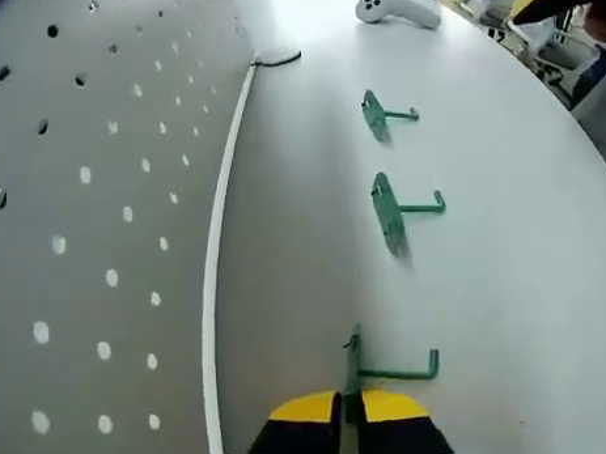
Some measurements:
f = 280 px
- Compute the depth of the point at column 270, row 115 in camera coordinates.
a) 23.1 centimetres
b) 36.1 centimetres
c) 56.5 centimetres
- a) 23.1 centimetres
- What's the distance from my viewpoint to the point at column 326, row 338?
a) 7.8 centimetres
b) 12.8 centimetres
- b) 12.8 centimetres
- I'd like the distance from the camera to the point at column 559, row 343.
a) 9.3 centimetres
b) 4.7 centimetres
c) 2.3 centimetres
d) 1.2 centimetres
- a) 9.3 centimetres
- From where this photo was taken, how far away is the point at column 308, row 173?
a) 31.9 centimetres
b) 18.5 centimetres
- b) 18.5 centimetres
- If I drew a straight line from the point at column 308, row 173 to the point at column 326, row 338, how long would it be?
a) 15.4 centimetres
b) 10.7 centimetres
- b) 10.7 centimetres
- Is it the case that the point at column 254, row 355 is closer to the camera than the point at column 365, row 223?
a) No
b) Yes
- b) Yes
